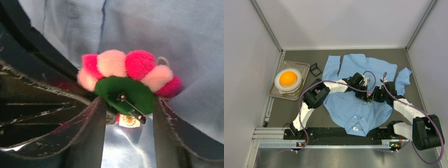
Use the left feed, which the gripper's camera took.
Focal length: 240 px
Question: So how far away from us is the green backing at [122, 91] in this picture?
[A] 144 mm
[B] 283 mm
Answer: A

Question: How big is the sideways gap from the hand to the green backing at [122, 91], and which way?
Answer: 3 mm to the left.

